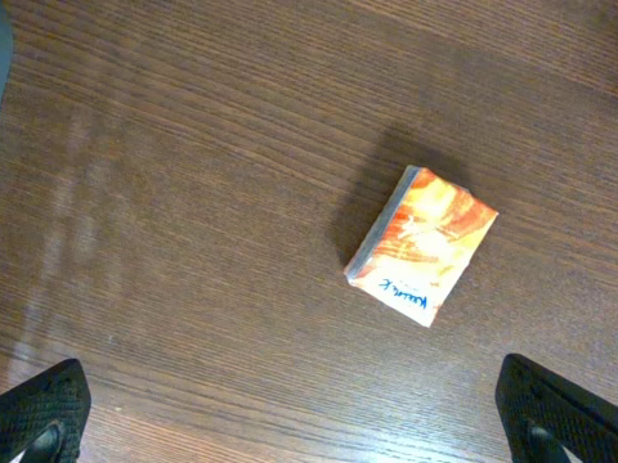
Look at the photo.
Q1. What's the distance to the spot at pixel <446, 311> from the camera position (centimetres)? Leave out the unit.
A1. 26.0

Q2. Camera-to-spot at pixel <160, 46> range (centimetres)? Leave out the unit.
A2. 23.9

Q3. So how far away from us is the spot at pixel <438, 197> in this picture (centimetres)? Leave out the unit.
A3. 22.1

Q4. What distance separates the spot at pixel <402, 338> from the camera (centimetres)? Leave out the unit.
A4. 26.1

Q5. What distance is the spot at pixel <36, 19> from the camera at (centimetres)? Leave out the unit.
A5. 23.6

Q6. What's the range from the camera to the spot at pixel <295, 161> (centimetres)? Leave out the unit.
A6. 24.8

